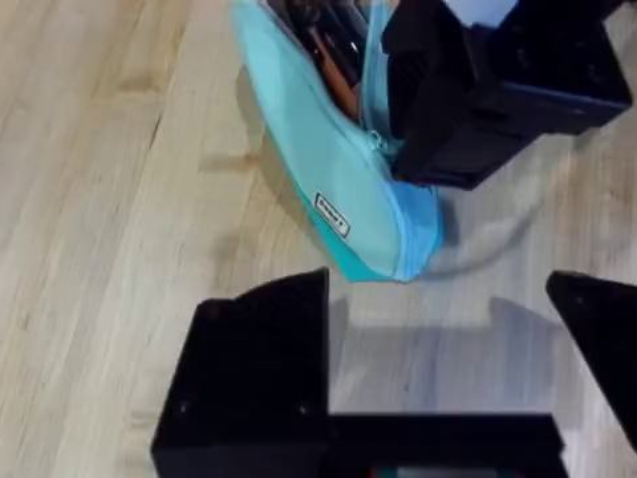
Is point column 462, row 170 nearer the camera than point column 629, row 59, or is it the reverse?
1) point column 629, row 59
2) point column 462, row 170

2

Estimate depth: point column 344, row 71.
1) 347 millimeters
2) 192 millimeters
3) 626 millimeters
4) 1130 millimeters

1

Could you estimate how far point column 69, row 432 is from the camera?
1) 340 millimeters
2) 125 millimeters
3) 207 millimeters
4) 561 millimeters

1

